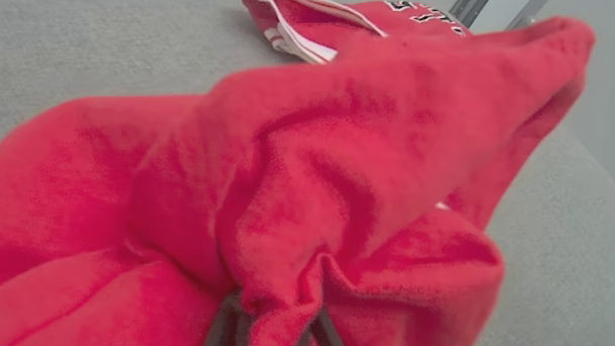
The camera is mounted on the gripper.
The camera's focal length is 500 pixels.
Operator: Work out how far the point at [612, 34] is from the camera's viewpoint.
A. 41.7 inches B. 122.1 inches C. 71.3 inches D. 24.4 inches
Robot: A.
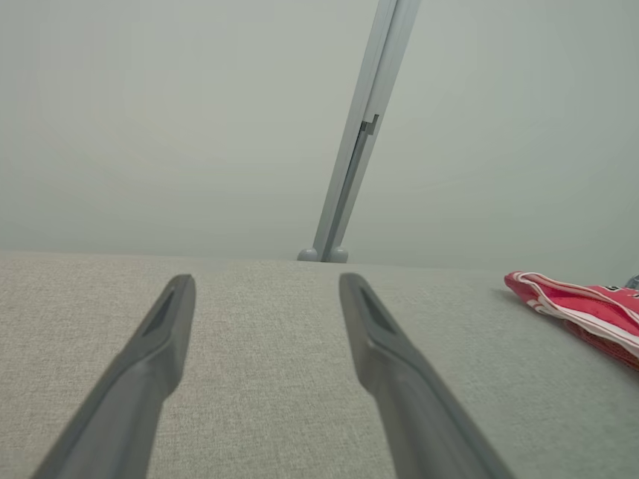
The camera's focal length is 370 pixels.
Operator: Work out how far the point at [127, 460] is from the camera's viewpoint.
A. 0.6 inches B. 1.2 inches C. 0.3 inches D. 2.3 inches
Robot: D.
